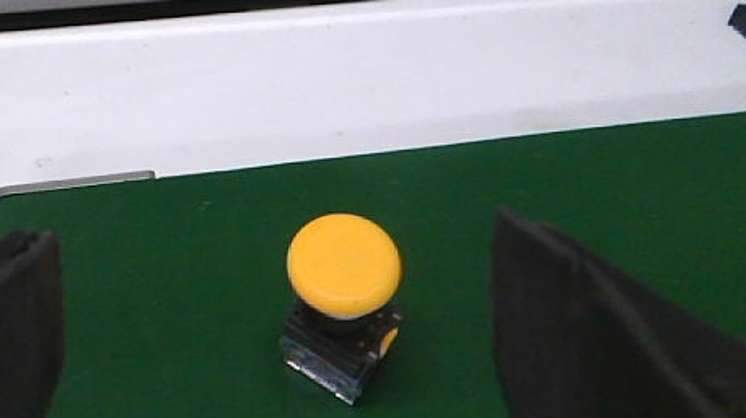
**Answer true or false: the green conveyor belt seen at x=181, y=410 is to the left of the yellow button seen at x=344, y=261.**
true

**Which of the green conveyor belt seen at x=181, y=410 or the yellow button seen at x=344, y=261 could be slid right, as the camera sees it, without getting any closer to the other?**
the yellow button

